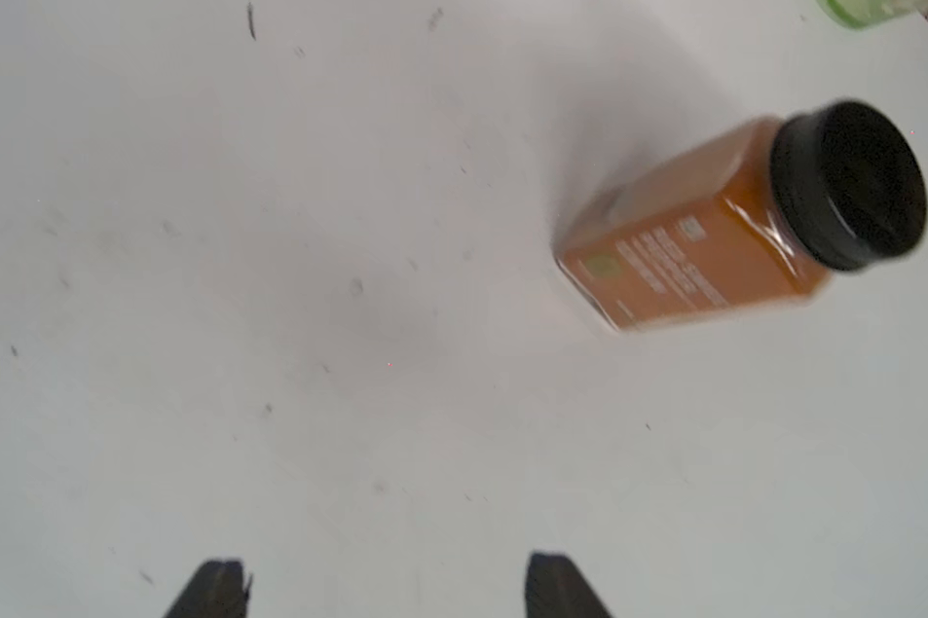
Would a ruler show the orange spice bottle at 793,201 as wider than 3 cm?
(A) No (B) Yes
(B)

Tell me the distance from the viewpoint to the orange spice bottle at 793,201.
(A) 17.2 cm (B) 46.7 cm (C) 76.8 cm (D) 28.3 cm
(A)

